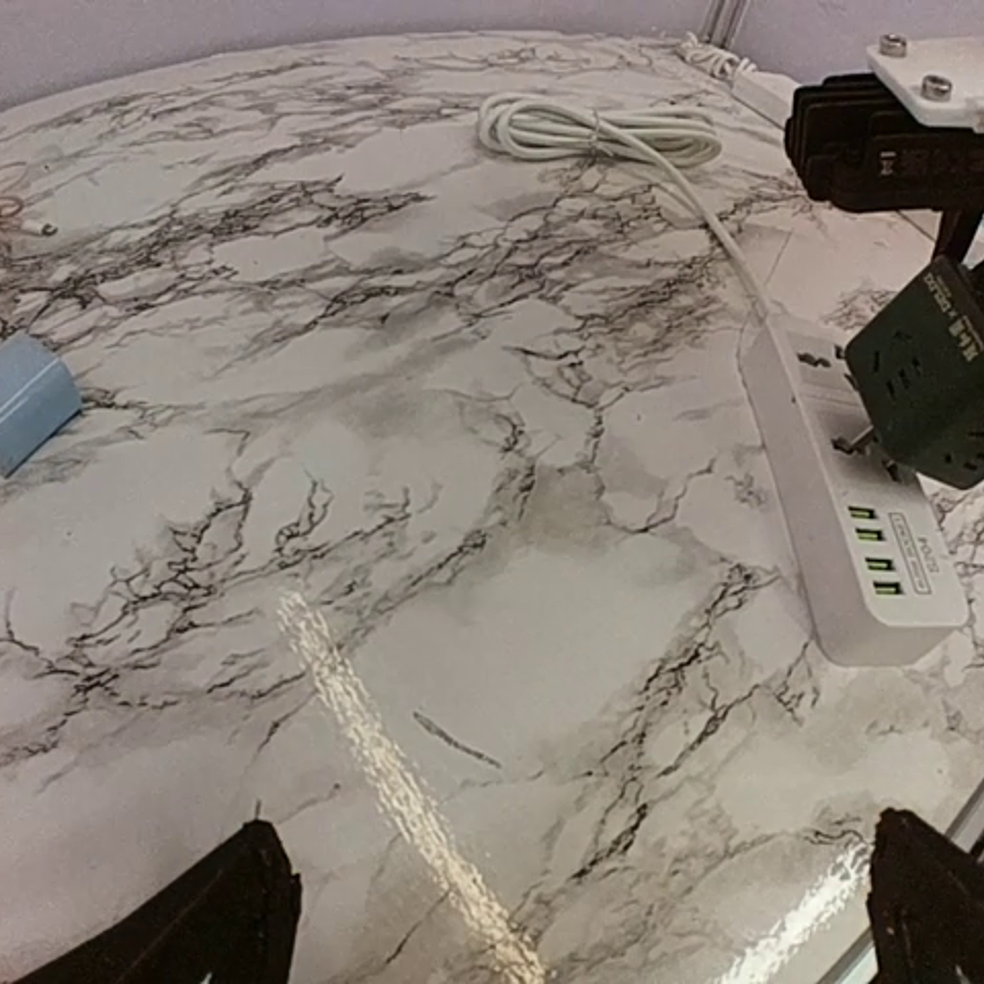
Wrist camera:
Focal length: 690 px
Q: If the items were numbered upward starting from the bottom of the picture, which of the white power strip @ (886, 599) or the dark green plug gets the smaller number?
A: the white power strip
Q: After turning this image 90 degrees to the left, is the white power strip in the top or bottom half?
A: top
